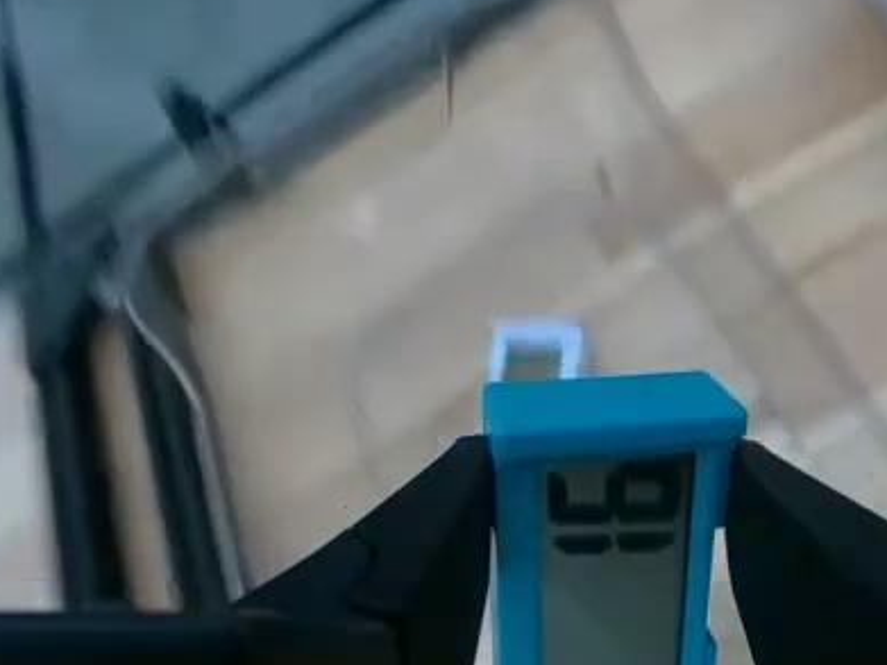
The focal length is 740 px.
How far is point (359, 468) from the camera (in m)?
0.30
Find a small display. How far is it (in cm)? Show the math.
Pixel: (615, 554)
Edges: (543, 589), (683, 592)
Apparent size = sqrt((683 - 543)**2 + (592 - 589)**2) = 140 px
True size ~ 2.2 cm
Distance from the camera = focal length * true size / apparent size = 740 * 2.2 / 140 = 11.6 cm
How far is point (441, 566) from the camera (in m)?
0.07
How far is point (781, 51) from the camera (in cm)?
30.9
